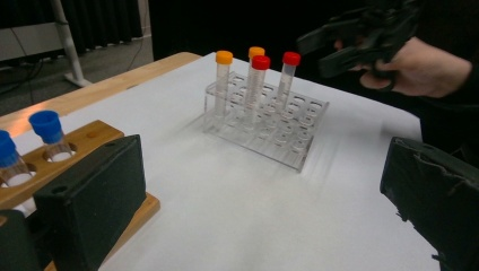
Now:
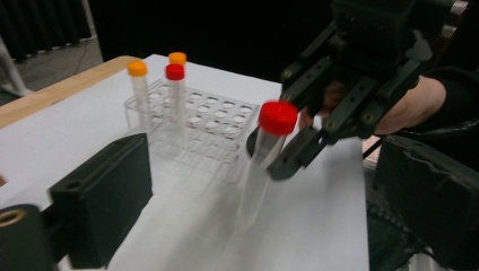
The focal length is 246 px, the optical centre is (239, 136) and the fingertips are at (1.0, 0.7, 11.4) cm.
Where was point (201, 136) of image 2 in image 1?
[274, 124]
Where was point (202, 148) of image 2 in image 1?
[273, 136]
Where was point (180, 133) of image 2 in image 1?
[252, 120]
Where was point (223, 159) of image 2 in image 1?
[291, 148]
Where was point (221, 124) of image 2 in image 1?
[295, 115]
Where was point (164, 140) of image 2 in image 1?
[235, 126]
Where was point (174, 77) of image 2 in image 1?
[260, 67]
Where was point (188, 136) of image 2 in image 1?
[260, 123]
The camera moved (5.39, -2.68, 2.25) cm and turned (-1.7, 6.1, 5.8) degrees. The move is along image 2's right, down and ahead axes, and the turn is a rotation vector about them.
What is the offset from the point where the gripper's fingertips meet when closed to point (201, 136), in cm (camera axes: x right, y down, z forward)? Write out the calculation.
Match in image 1: (274, 124)
Lens distortion: small
Corrected for the turn = (274, 124) rotated by (1.7, -6.1, -5.8) degrees = (246, 115)
Shift in x = 246 - 201 = 45 px
Pixels from centre = 246 - 239 = 7 px
Depth = (focal length * move right - pixels from centre * move ahead) / shift = (246 * 5.39 - 7 * 2.25) / 45 = (1325.94 - 15.75) / 45 = 1310.19 / 45 = 29.1 cm
Right of the camera = (x - centre x) * depth / focal length = (201 - 239) * 29.1 / 246 = -4.5 cm
Down from the camera = (y - centre y) * depth / focal length = (136 - 136) * 29.1 / 246 = 0.0 cm
From the fingertips = (right, down, depth) - fingertips = (-4.5, 0.0, 29.1) - (1.0, 0.7, 11.4) = (-5.5, -0.7, 17.7) cm
If I closed now, would that point be between the fingertips? no
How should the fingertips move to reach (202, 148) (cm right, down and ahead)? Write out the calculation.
Match in image 1: (273, 136)
Lens distortion: small
Corrected for the turn = (273, 136) rotated by (1.7, -6.1, -5.8) degrees = (246, 127)
Shift in x = 246 - 202 = 44 px
Pixels from centre = 246 - 239 = 7 px
Depth = (focal length * move right - pixels from centre * move ahead) / shift = (246 * 5.39 - 7 * 2.25) / 44 = (1325.94 - 15.75) / 44 = 1310.19 / 44 = 29.8 cm
Right of the camera = (x - centre x) * depth / focal length = (202 - 239) * 29.8 / 246 = -4.5 cm
Down from the camera = (y - centre y) * depth / focal length = (148 - 136) * 29.8 / 246 = 1.5 cm
From the fingertips = (right, down, depth) - fingertips = (-4.5, 1.5, 29.8) - (1.0, 0.7, 11.4) = (-5.5, 0.8, 18.4) cm
If I closed now, would that point be between the fingertips? no
